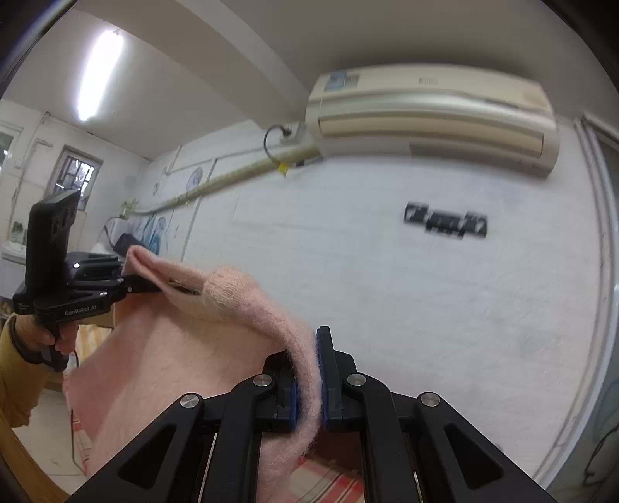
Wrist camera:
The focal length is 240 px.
<question>Which of pixel (460, 336) and pixel (383, 253) is at the front, depth-wise?</question>
<answer>pixel (460, 336)</answer>
<question>does the beige air conditioner at (433, 112) exceed 100cm in distance from the camera
Return a boolean.</question>
<answer>false</answer>
<question>From this vantage point, how far off is pixel (474, 417), in cm?</question>
<answer>approx. 41.6cm</answer>
<question>Camera distance of pixel (141, 194), in cm?</question>
<answer>approx. 176.7cm</answer>
<question>From the camera's point of view, is pixel (189, 187) or pixel (351, 258) farther away?</question>
<answer>pixel (189, 187)</answer>
<question>How far away does pixel (368, 303) sit from the point where this was shot, in cm?</question>
<answer>approx. 63.7cm</answer>
<question>Measure the straight-line distance from the beige air conditioner at (433, 112) to pixel (141, 194). Report lengths in cm.</question>
<answer>approx. 234.2cm</answer>
